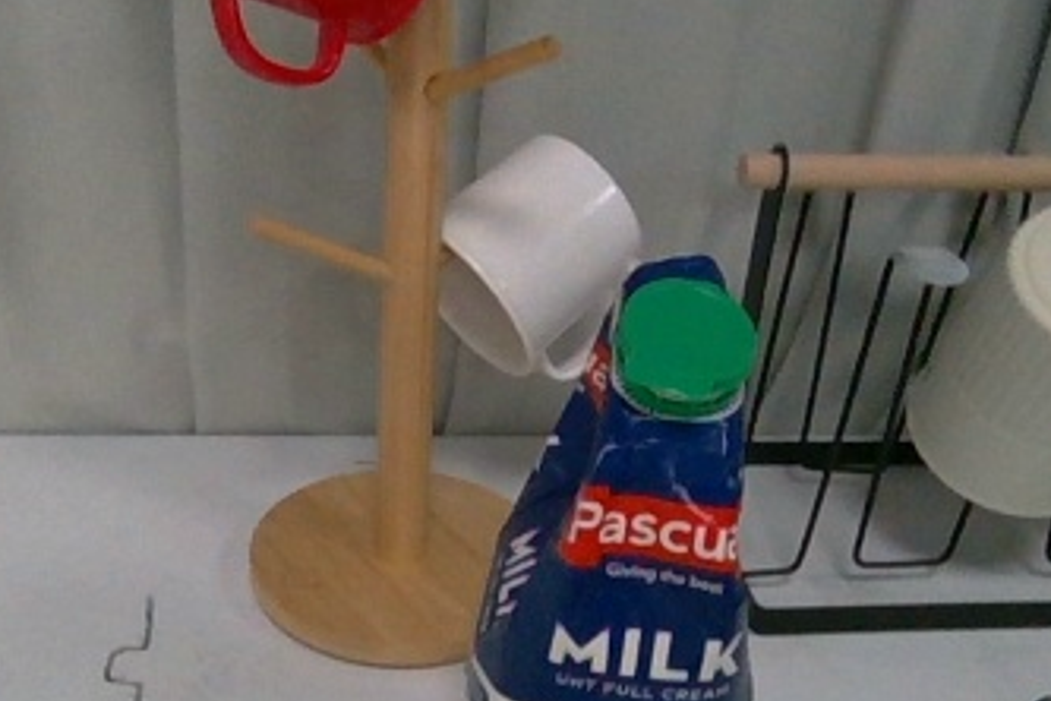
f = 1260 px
Could a parallel gripper set to 7cm close around the green cap? Return a boolean.

true

